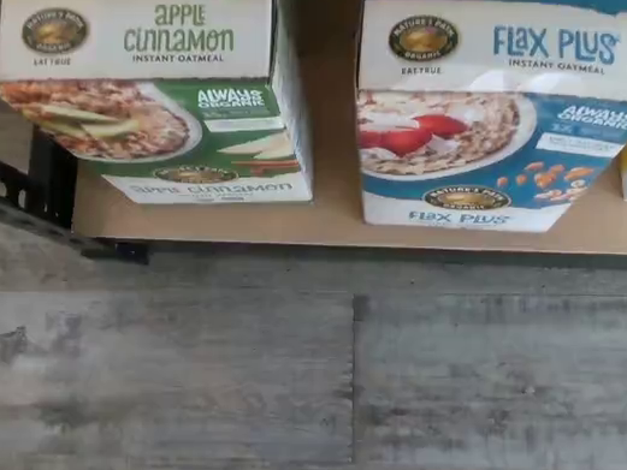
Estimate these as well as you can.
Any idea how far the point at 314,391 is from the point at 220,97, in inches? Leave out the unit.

12.1

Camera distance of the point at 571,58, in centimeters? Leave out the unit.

30.1

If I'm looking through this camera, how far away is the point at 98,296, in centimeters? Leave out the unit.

60.0

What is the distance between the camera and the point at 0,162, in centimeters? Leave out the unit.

44.8

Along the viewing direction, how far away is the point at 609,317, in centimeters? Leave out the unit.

55.4

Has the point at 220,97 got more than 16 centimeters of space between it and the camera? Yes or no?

yes

